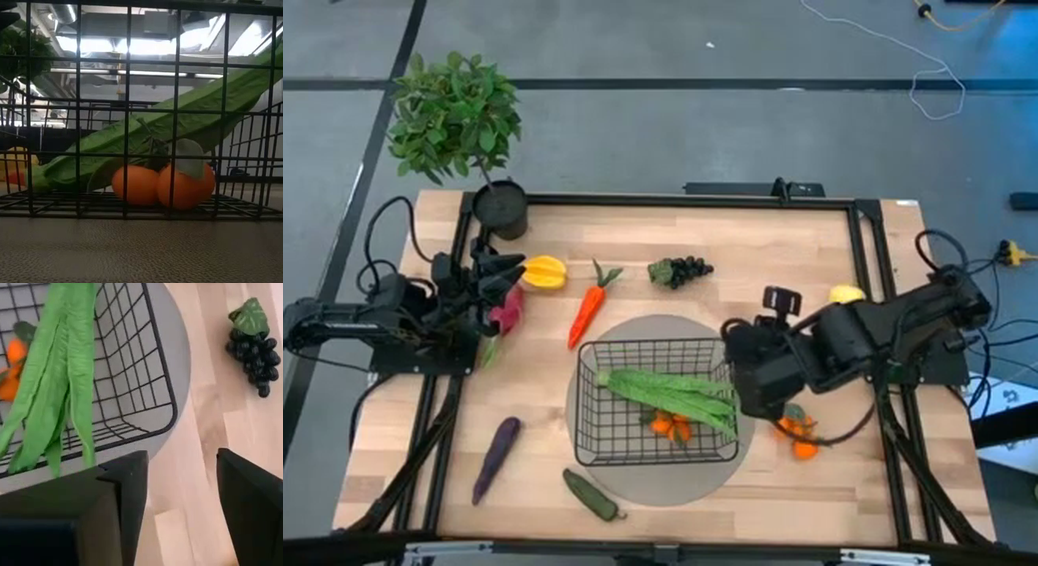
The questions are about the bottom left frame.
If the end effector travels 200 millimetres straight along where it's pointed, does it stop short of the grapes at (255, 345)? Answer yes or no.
Yes
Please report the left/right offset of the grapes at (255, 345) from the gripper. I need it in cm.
14.7 centimetres right
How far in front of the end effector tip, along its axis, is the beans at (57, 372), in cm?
Around 14.8 centimetres
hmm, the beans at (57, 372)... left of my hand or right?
Left
